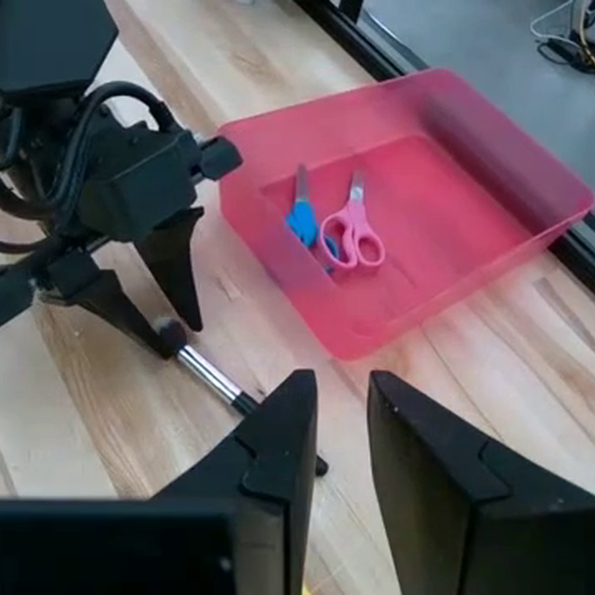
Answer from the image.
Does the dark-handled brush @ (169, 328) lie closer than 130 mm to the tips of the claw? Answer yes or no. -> no
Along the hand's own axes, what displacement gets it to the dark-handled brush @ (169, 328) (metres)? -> 0.089 m to the left / 0.080 m down / 0.215 m forward
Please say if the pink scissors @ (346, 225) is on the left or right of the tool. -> right
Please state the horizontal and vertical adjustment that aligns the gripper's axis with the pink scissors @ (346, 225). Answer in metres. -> 0.031 m to the right / 0.039 m down
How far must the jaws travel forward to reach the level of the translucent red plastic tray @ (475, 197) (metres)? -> 0.402 m
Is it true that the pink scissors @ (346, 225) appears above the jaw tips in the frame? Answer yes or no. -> yes
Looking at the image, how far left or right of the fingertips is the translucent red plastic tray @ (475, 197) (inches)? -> 6.2 in to the right
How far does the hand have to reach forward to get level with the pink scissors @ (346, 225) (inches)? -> 12.9 in
